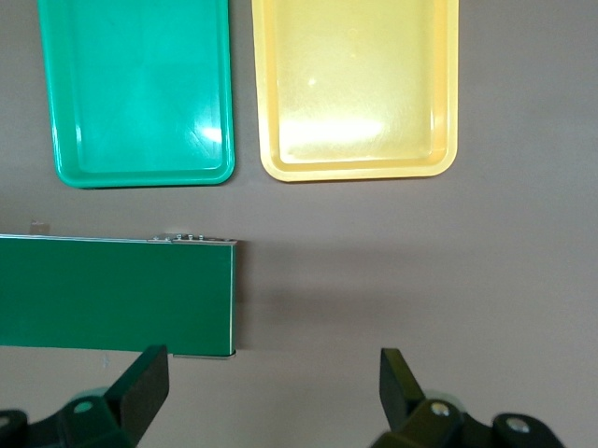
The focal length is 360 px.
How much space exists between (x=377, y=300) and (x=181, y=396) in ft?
1.108

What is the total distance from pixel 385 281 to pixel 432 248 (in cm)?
8.2

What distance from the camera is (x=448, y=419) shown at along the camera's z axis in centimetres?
10.0

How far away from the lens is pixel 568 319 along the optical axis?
20.92 inches

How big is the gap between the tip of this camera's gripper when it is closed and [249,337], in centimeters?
40.3

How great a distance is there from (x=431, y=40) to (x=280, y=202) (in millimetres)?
303

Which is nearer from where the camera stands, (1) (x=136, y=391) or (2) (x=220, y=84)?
(1) (x=136, y=391)

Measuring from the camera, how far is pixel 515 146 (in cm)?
50.5

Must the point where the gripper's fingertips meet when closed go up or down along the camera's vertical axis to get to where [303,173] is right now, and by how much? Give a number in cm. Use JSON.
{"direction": "up", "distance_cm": 13.2}

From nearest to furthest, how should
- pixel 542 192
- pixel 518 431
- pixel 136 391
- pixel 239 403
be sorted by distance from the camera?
pixel 518 431
pixel 136 391
pixel 542 192
pixel 239 403

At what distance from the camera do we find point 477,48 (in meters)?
0.491

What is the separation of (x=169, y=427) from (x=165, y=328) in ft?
0.685

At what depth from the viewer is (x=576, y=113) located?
1.632ft

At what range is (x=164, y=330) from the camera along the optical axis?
0.476 m

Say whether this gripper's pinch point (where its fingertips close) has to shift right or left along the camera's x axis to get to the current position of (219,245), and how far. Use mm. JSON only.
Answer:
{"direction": "left", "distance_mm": 95}

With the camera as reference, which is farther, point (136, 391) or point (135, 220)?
point (135, 220)

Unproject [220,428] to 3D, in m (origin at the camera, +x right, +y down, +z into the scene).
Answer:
(-0.128, 0.321, 0.565)

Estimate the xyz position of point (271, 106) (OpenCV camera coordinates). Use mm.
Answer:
(-41, -164, 500)

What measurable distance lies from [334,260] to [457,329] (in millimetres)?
213

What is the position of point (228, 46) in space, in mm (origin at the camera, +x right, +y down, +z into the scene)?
(-99, -244, 489)

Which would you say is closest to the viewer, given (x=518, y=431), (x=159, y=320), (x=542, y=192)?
(x=518, y=431)

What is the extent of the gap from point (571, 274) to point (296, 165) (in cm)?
43.1

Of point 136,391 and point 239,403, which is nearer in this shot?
point 136,391

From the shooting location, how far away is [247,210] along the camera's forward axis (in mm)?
524

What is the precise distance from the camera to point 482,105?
0.499 metres

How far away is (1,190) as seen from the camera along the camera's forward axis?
530 millimetres

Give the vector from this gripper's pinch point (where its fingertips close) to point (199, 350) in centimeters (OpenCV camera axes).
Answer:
(-12.5, 10.7, 31.5)
